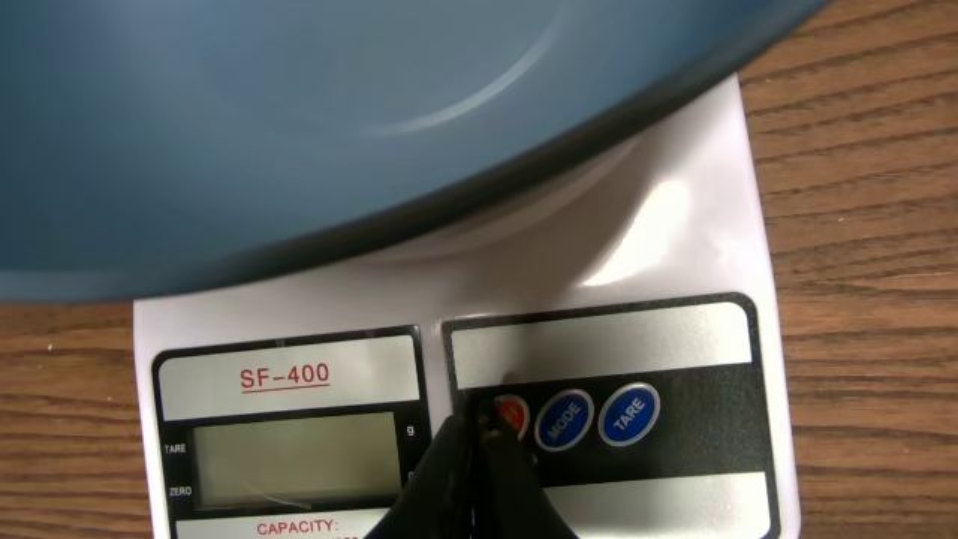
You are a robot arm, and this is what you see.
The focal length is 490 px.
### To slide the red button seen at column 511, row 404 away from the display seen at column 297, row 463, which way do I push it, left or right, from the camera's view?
right

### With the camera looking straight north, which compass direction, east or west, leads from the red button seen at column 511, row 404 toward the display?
west

